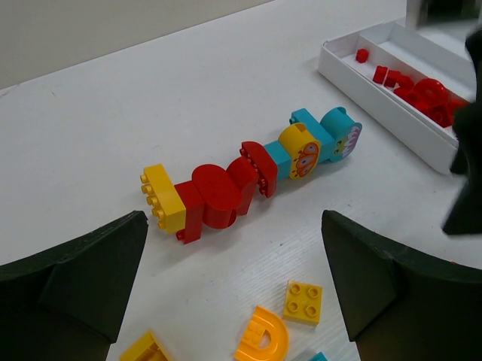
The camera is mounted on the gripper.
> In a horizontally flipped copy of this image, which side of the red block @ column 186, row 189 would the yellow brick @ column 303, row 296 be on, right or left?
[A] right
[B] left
B
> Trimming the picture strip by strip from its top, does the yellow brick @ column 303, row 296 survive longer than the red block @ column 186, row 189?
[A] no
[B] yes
B
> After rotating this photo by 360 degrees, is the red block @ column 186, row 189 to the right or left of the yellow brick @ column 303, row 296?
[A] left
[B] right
A
